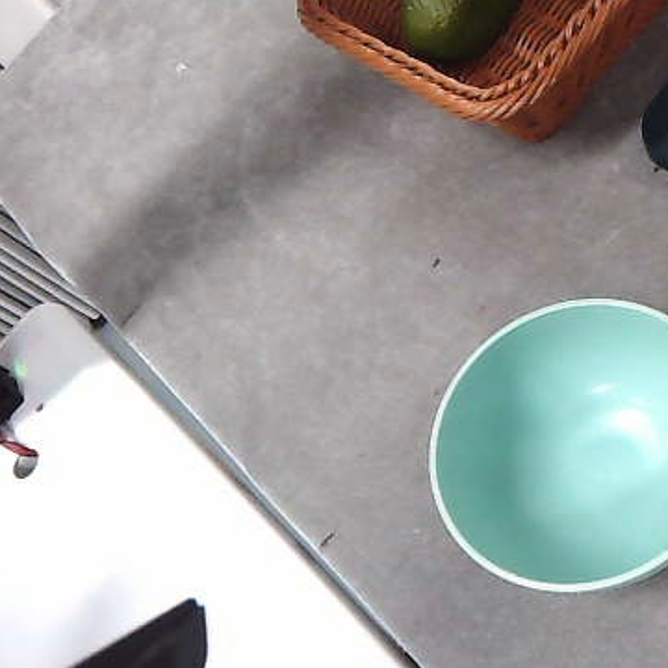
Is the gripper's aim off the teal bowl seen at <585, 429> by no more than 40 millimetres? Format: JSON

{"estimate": false}

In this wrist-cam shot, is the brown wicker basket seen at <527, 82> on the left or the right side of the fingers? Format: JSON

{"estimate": "right"}

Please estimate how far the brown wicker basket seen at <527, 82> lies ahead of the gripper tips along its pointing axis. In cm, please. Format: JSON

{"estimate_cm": 31.6}

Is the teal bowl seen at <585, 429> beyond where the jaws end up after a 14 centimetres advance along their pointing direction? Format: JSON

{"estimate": true}

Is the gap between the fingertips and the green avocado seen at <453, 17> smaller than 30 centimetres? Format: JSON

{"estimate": false}

